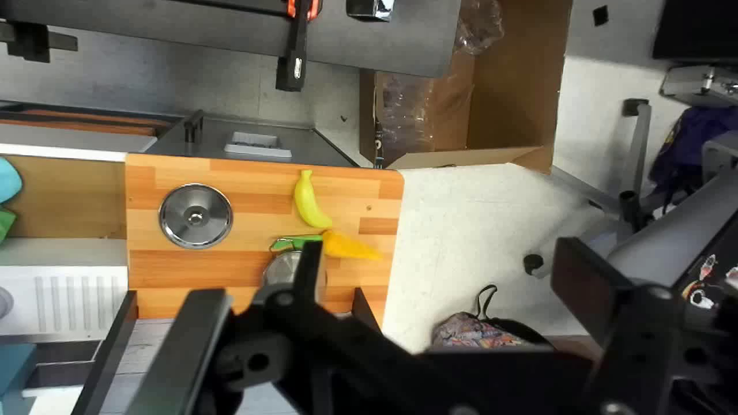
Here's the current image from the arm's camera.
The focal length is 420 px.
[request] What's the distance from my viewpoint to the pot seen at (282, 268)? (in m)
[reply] 0.62
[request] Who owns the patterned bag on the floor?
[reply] I can't tell who owns the bag from this photo.
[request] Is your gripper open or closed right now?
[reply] My gripper is open, with its fingers spread wide apart.
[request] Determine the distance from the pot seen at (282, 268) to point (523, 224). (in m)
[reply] 1.01
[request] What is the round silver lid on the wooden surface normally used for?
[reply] Covering a pot or pan
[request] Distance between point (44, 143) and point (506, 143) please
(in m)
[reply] 0.92
